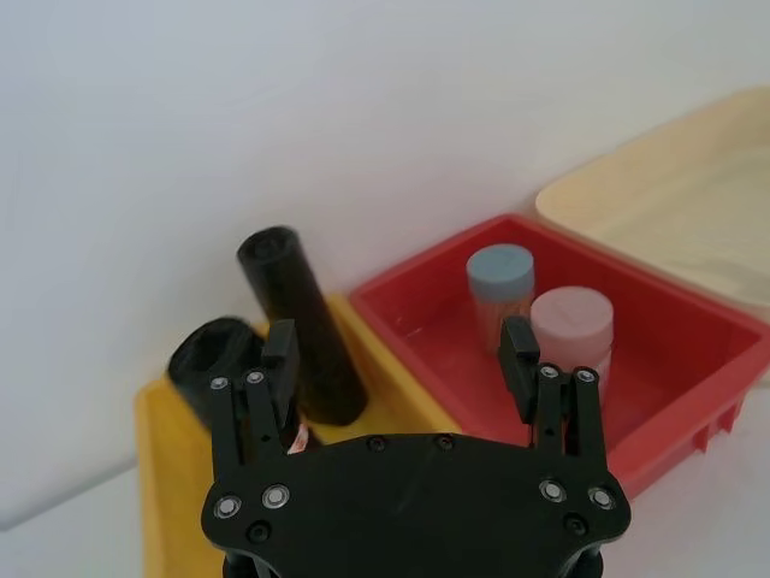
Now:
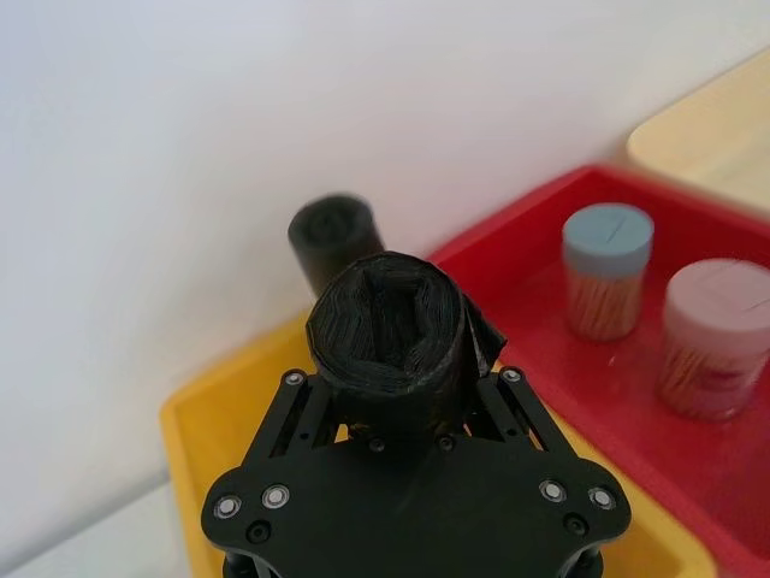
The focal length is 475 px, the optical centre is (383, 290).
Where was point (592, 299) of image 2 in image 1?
[491, 320]
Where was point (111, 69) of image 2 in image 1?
[116, 130]
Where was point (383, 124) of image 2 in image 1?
[324, 176]
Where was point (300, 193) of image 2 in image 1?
[256, 226]
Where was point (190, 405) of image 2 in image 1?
[158, 395]
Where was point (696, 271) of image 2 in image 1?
[553, 294]
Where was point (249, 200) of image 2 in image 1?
[215, 229]
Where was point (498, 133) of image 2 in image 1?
[423, 186]
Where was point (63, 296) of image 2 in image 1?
[63, 296]
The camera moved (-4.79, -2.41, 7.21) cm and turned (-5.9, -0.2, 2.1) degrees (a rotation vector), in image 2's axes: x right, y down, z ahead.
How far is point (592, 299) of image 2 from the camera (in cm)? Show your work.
In image 1: (491, 320)
Lens distortion: small
Without the rotation = (491, 320) rotated by (5.9, 0.2, -2.1) degrees = (493, 267)
Parallax in x = 493 - 592 = -99 px
Pixels from centre = 493 - 383 = 110 px
Depth = (focal length * move right - pixels from centre * move ahead) / parallax = (475 * (-4.79) - 110 * 7.21) / (-99) = (-2275.25 - 793.1) / (-99) = -3068.35 / (-99) = 31.0 cm
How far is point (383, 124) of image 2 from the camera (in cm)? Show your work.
In image 1: (324, 176)
Lens distortion: small
Without the rotation = (324, 176) rotated by (5.9, 0.2, -2.1) degrees = (319, 125)
Parallax in x = 319 - 383 = -64 px
Pixels from centre = 319 - 383 = -64 px
Depth = (focal length * move right - pixels from centre * move ahead) / parallax = (475 * (-4.79) - (-64) * 7.21) / (-64) = (-2275.25 - (-461.44)) / (-64) = -1813.81 / (-64) = 28.3 cm
